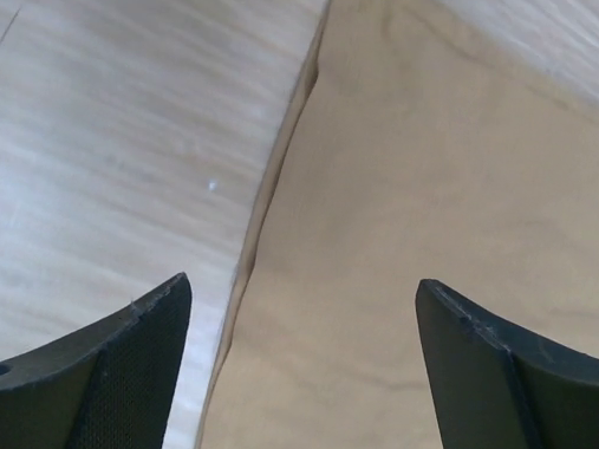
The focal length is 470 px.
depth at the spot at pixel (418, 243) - 10 inches
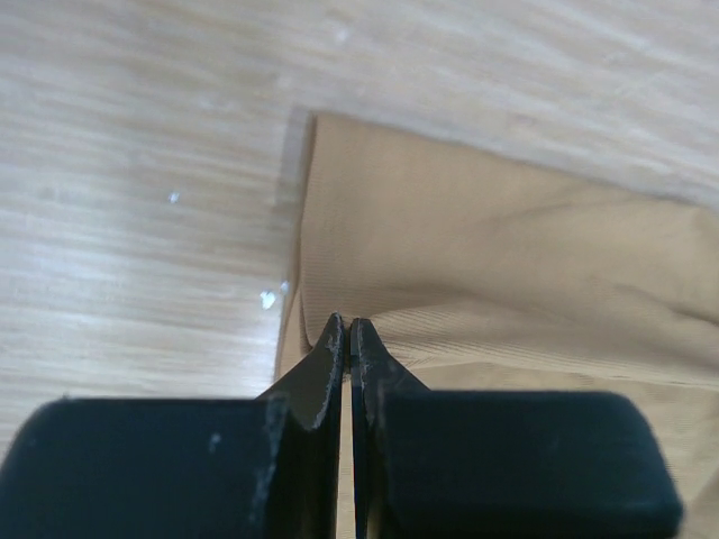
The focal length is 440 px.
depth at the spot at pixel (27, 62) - 6 inches
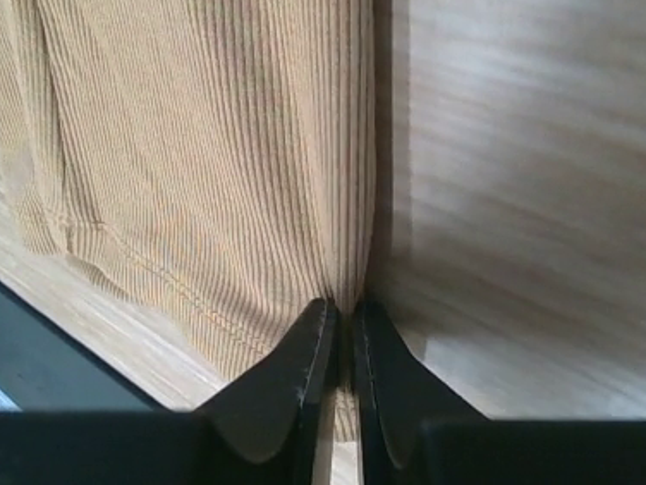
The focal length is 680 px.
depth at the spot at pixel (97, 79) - 7 inches
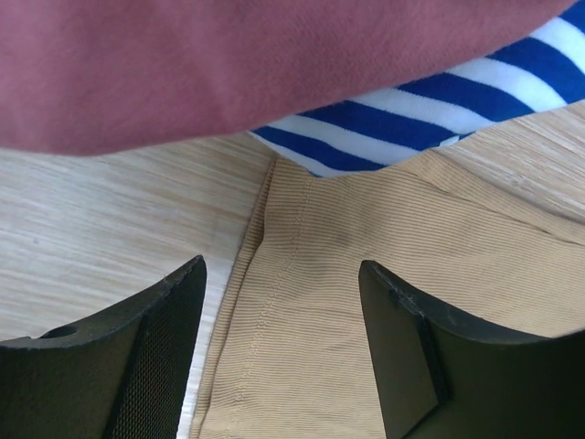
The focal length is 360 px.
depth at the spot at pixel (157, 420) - 4 inches
